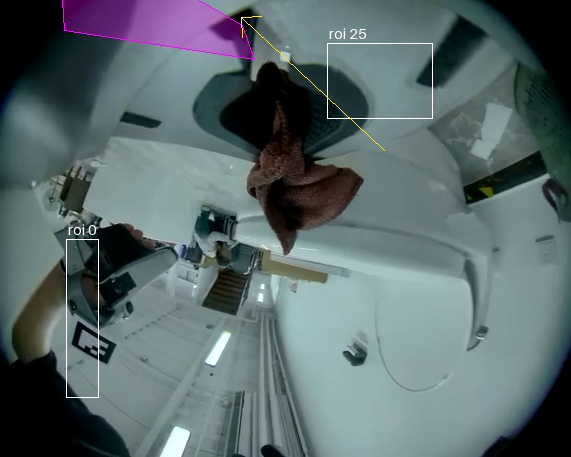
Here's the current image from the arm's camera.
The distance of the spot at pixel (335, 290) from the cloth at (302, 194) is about 156 cm.
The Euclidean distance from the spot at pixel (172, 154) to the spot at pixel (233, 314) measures 466 cm.
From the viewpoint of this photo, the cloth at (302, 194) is 10 cm away.
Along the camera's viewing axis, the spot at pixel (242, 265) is 407 cm out.
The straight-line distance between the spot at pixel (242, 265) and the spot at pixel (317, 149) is 440 cm.
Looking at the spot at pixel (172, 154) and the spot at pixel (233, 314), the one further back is the spot at pixel (233, 314).
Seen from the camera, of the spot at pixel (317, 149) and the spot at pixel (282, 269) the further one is the spot at pixel (282, 269).
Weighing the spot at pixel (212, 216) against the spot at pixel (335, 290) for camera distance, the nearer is the spot at pixel (335, 290).
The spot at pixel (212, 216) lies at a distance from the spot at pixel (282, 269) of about 150 cm.
